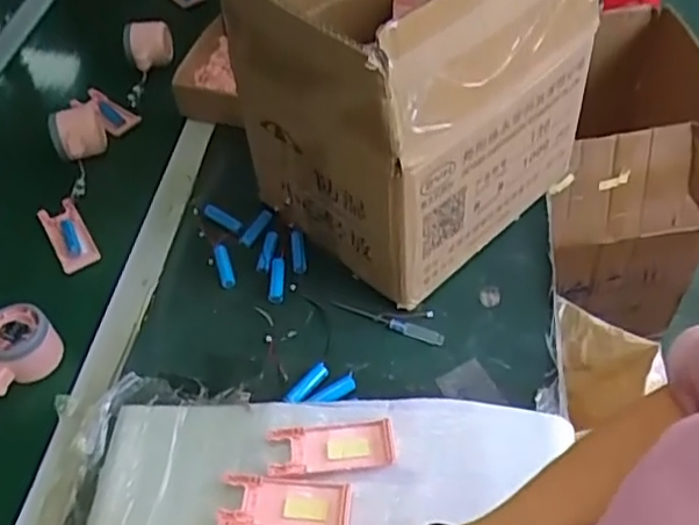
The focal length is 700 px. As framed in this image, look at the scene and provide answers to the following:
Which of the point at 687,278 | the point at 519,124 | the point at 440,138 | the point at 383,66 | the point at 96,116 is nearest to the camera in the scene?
the point at 383,66

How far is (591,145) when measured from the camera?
112.9 cm

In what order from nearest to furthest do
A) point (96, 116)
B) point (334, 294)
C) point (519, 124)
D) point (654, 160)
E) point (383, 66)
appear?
point (383, 66), point (519, 124), point (334, 294), point (96, 116), point (654, 160)

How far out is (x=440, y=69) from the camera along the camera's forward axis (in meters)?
0.513

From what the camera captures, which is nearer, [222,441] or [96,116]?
[222,441]

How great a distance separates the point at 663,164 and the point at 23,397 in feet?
3.399

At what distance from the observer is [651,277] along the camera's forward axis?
4.387 feet

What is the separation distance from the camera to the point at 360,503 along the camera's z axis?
573 mm

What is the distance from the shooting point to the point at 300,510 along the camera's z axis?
1.846 ft

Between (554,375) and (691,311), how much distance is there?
1.234 meters

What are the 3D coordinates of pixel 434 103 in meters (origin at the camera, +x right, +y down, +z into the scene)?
(0.063, -0.117, 0.521)

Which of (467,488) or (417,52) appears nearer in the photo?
(417,52)

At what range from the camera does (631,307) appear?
1.402m

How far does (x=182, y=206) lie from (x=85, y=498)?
13.23 inches

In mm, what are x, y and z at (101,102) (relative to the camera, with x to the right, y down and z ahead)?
(-314, -203, 893)

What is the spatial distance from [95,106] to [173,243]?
26.0cm

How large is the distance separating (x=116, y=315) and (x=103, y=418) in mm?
129

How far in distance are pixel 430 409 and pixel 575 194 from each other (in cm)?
70.7

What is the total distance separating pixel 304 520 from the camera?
56.0 centimetres

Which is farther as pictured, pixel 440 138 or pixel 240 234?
pixel 240 234

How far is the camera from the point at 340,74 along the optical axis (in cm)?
50.2

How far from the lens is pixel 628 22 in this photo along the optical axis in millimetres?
1330

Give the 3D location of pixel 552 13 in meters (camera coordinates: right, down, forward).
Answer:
(0.167, -0.205, 0.580)
